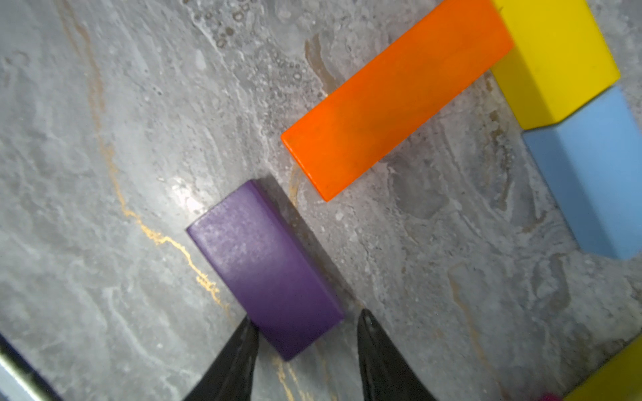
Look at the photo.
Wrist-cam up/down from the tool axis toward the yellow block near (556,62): up
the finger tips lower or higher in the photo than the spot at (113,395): higher
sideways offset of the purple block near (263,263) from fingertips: left 18 mm
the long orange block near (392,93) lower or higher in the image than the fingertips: higher
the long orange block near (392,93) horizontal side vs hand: right
